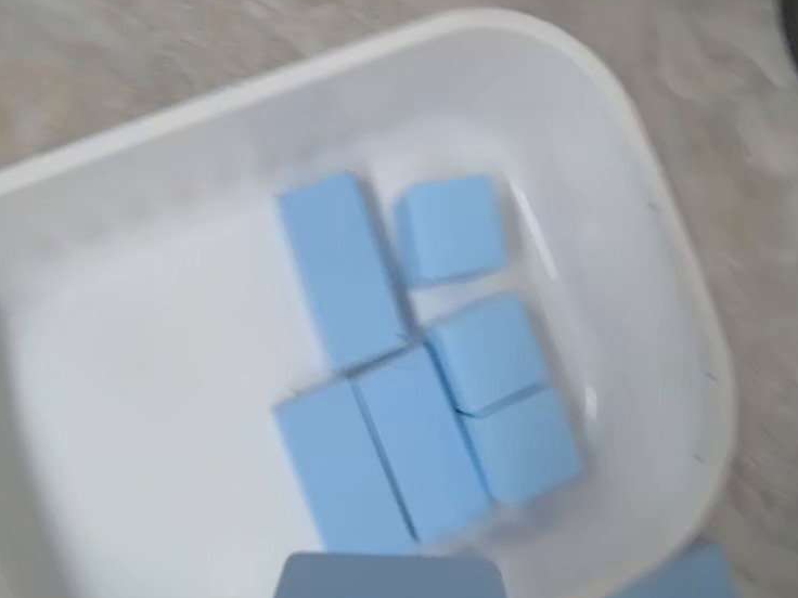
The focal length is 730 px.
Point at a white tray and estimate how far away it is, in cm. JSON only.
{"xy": [41, 355], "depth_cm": 25.2}
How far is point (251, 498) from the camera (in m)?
0.26
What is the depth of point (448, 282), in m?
0.28
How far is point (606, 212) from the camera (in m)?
0.25
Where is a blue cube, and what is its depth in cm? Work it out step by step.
Pixel: (447, 220)
Edges: (397, 239), (499, 220)
Span in the image = sqrt((499 - 397)^2 + (239 - 220)^2) = 104 px
True span: about 3.6 cm
Depth = focal length * true span / span in the image = 730 * 3.6 / 104 = 25.3 cm
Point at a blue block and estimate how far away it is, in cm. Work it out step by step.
Pixel: (352, 297)
Edges: (304, 285), (385, 257)
Span in the image = sqrt((385 - 304)^2 + (285 - 257)^2) = 86 px
True span: about 2.9 cm
Depth = focal length * true span / span in the image = 730 * 2.9 / 86 = 24.6 cm
